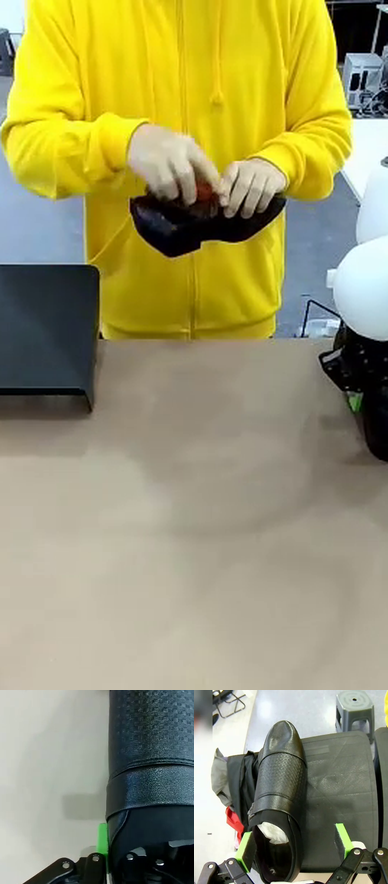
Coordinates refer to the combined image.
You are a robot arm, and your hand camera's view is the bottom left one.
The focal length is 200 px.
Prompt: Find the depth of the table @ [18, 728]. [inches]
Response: Roughly 6.6 in.

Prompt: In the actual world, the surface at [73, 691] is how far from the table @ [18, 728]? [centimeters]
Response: ~6.1 cm

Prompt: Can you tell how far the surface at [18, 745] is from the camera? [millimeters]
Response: About 173 mm from the camera.

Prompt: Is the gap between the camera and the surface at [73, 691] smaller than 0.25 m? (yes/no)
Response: yes

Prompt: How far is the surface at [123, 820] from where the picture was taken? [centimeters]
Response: The surface at [123, 820] sits about 10.0 cm away.

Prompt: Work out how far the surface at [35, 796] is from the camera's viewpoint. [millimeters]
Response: Roughly 190 mm.

